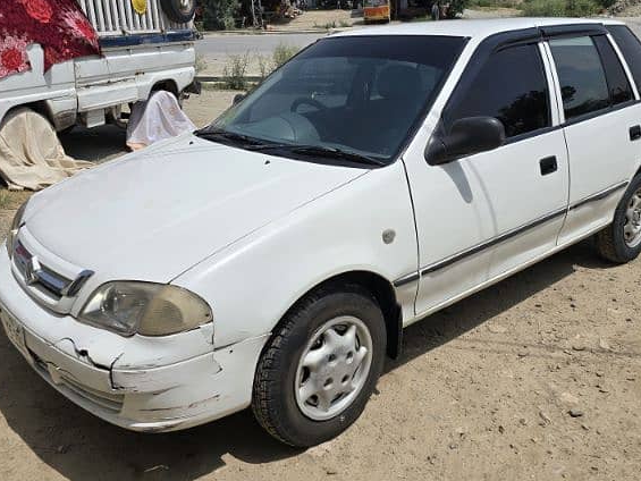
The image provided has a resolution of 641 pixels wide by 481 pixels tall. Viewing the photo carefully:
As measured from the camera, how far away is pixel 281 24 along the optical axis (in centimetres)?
4014

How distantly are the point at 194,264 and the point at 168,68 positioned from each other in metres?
6.60

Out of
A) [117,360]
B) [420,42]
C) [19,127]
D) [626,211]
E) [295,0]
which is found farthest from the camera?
[295,0]

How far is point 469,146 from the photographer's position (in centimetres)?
306

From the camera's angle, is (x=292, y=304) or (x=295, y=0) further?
(x=295, y=0)

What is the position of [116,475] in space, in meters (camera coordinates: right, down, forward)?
(-0.83, 0.96, 2.78)

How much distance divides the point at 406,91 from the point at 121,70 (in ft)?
17.2

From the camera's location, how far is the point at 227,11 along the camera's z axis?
38168mm

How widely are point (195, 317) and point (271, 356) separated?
0.36m

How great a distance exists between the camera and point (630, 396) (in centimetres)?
327

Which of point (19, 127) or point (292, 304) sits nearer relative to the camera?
point (292, 304)

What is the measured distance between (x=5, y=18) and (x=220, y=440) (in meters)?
4.96

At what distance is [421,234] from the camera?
3041 mm

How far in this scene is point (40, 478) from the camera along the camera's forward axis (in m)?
2.77

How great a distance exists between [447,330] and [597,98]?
1.78m

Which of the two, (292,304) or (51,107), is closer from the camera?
(292,304)

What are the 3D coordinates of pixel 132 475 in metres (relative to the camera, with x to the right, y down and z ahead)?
(-0.77, 0.96, 2.78)

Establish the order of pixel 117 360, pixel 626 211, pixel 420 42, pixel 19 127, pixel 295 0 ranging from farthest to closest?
pixel 295 0
pixel 19 127
pixel 626 211
pixel 420 42
pixel 117 360

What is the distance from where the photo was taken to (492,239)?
11.2 ft

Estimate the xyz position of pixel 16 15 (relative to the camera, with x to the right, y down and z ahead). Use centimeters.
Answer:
(-287, -213, 622)

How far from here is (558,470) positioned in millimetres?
2778

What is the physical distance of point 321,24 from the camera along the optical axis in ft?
124

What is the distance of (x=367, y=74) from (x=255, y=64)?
14.6m
